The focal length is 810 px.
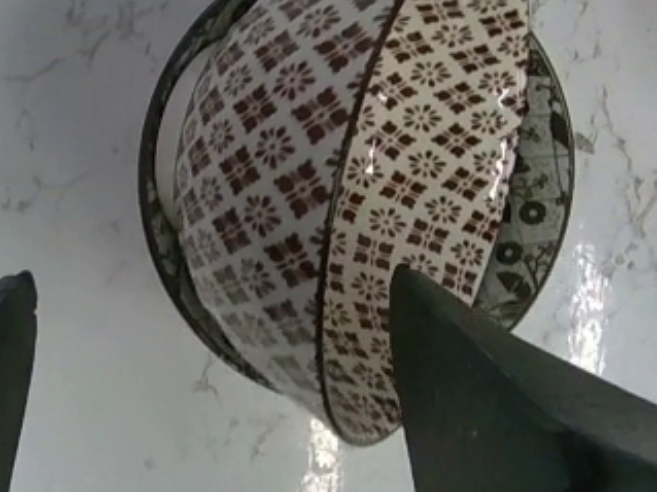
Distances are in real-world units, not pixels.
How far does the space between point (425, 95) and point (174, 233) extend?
0.087 m

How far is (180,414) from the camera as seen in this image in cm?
25.7

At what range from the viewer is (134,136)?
23.9cm

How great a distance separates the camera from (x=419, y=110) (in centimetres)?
22.9

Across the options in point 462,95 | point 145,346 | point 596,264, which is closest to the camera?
point 462,95

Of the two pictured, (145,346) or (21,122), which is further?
(145,346)

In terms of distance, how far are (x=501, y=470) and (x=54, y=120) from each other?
17.8cm

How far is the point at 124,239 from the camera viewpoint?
0.242 meters

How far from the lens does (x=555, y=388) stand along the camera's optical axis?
0.315 feet

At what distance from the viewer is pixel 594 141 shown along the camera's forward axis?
296mm

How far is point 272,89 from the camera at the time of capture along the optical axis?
0.470 ft

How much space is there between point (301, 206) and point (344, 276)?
0.094 meters

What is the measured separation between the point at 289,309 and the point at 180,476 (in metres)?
0.139

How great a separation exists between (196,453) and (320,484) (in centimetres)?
4.5

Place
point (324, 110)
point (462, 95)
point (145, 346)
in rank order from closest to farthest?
point (324, 110) → point (462, 95) → point (145, 346)

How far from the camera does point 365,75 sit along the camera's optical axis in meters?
0.132

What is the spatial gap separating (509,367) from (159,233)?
0.341 ft

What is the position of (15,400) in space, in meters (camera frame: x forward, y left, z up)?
(0.131, 0.052, -0.026)

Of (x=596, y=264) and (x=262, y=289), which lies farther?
(x=596, y=264)

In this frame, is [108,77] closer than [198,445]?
Yes

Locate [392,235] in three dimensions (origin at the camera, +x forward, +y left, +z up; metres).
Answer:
(0.234, -0.017, 0.003)

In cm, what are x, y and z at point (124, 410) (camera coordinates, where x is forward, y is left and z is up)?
(25.1, 6.4, -5.2)

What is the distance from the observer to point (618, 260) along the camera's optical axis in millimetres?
306
